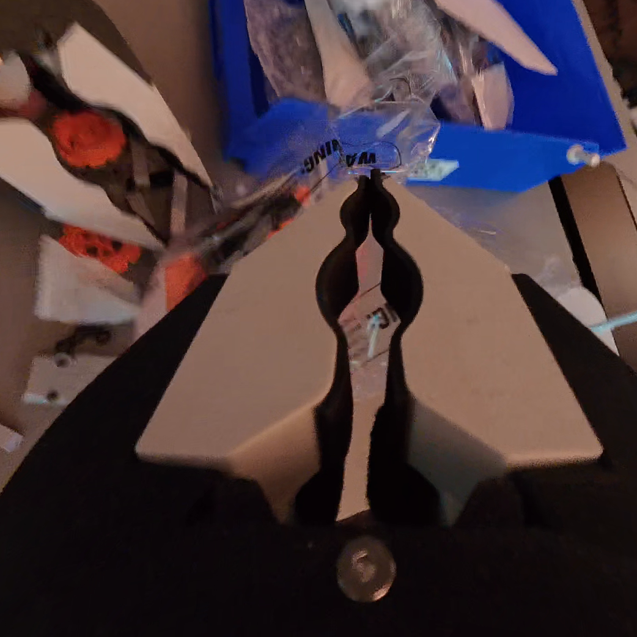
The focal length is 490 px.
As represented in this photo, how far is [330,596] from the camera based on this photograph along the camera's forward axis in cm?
5.3

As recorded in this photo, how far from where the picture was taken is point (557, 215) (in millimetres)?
439

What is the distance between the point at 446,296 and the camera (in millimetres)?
88

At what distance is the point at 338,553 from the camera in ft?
0.18

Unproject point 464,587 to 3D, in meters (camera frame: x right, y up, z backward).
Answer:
(0.015, -0.025, -0.053)

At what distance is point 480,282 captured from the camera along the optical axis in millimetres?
90

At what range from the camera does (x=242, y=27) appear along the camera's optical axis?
11.74 inches

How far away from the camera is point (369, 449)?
0.33 meters

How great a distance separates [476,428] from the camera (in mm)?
69

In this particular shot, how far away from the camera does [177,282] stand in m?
0.25

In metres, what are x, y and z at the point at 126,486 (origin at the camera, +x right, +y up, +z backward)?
(-0.023, -0.019, -0.068)

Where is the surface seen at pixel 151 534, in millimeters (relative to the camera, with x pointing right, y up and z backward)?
(-18, -23, -63)
